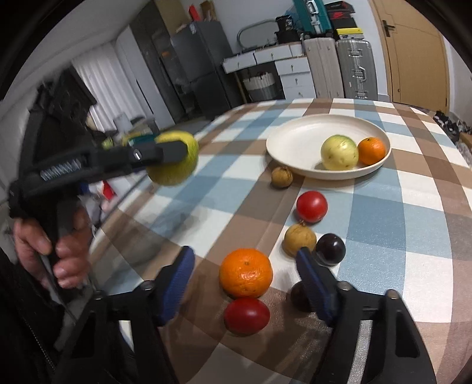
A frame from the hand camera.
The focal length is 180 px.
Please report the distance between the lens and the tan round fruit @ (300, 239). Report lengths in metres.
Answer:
0.152 metres
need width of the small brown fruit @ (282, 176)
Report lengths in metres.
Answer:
0.030 metres
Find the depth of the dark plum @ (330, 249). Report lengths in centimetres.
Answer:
14.1 centimetres
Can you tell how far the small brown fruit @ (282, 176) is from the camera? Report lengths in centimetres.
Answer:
23.2 centimetres
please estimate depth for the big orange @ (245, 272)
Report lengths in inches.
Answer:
5.3 inches
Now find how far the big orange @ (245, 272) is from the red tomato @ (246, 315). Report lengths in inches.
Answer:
1.4 inches
